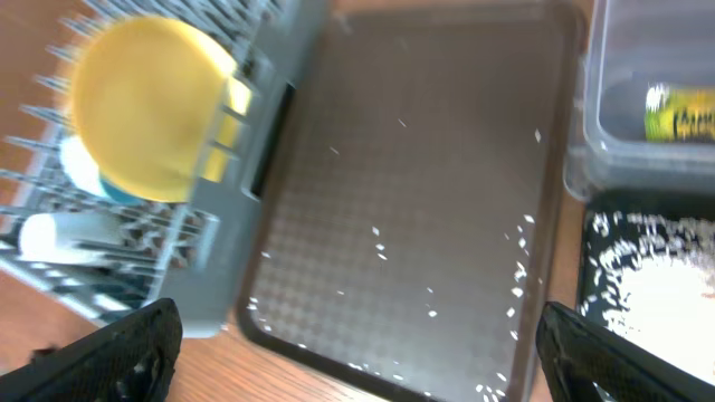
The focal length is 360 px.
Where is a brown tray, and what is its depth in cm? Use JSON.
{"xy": [416, 160], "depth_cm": 37.2}
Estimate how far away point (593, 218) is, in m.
0.29
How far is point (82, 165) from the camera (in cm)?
40.3
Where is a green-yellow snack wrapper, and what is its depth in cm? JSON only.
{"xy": [678, 105], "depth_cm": 28.0}
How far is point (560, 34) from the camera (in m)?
0.35
